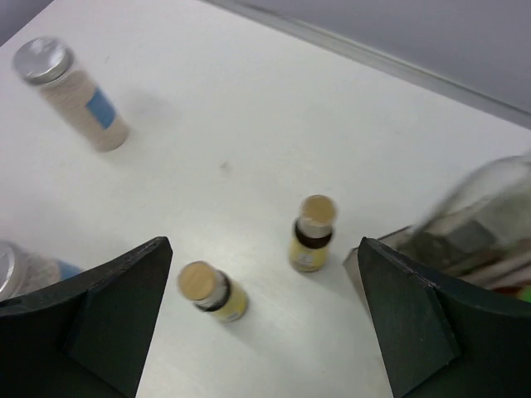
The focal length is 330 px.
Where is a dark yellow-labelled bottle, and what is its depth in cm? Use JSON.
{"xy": [314, 223], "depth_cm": 25.0}
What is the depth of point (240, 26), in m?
0.548
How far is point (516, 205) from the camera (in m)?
0.191
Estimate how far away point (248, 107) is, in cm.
48.0
